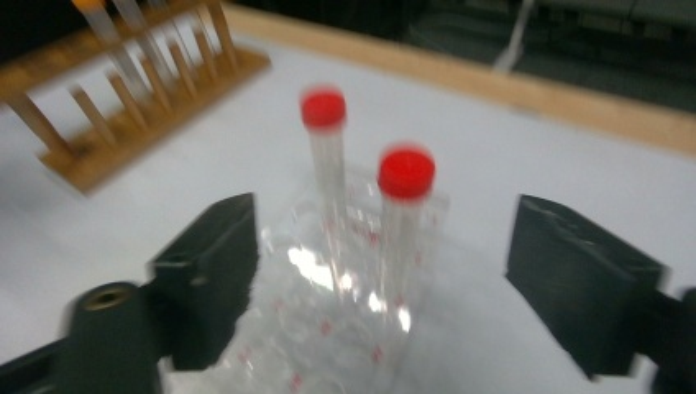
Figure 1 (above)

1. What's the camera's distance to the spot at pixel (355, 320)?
Estimated at 221 millimetres.
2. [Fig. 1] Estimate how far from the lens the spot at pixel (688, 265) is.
Estimated at 236 millimetres.
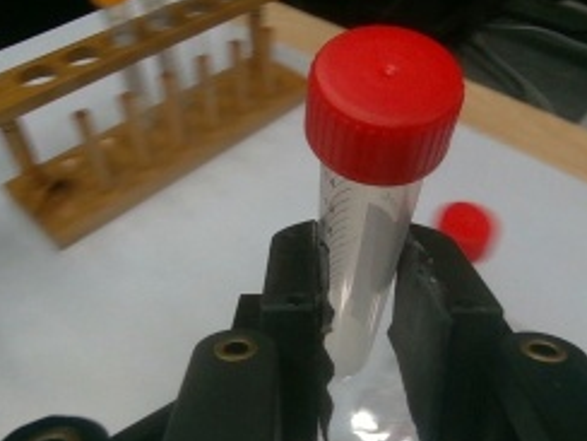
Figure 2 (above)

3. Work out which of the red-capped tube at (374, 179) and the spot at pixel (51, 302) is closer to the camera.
I'd say the red-capped tube at (374, 179).
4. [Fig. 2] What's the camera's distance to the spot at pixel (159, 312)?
It's about 299 millimetres away.
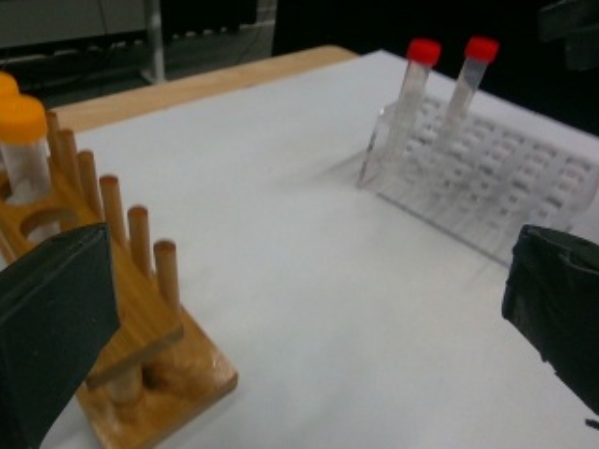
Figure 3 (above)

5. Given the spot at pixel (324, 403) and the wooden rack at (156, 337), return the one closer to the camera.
The wooden rack at (156, 337), it seems.
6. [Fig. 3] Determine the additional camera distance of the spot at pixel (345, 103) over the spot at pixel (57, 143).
Something like 258 millimetres.
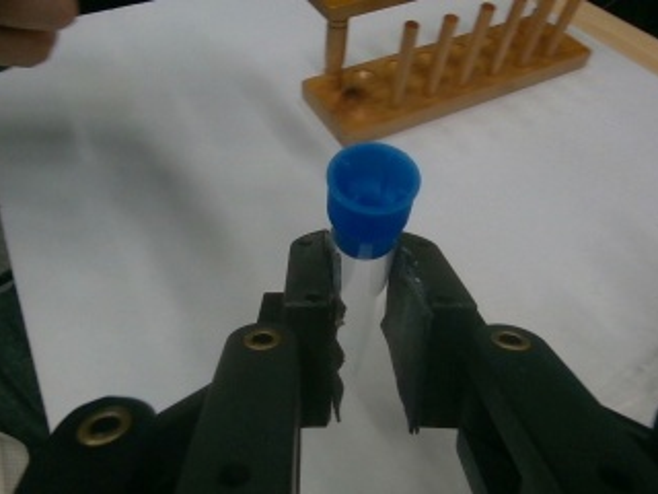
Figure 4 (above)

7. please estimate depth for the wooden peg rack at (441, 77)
Close to 337 millimetres.
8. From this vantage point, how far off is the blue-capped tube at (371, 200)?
Approximately 75 millimetres.
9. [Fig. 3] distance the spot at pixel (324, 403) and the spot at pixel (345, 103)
The distance is about 376 millimetres.
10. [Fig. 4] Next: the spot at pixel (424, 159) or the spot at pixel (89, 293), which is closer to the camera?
The spot at pixel (89, 293) is closer.
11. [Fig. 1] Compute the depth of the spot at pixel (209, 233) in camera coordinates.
That's 71 millimetres.
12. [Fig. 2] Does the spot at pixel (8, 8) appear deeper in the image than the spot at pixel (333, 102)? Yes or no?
Yes
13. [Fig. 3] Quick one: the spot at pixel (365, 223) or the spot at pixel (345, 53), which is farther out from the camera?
The spot at pixel (345, 53) is further away.
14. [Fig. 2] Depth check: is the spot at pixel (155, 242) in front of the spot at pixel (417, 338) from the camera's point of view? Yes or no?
No
